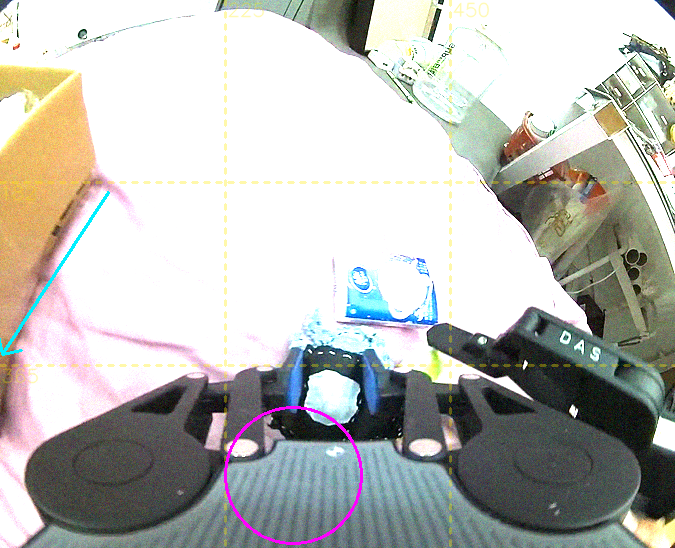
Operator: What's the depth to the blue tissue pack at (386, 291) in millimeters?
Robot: 209 mm.
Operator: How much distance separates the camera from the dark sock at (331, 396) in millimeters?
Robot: 128 mm.
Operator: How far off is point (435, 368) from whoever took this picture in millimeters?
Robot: 166 mm.
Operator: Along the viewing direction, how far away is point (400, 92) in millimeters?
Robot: 459 mm.
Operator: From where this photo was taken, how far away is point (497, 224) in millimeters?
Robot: 331 mm.
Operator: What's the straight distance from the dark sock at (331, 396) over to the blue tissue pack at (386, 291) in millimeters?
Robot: 99 mm.
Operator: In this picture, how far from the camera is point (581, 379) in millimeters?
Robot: 91 mm.
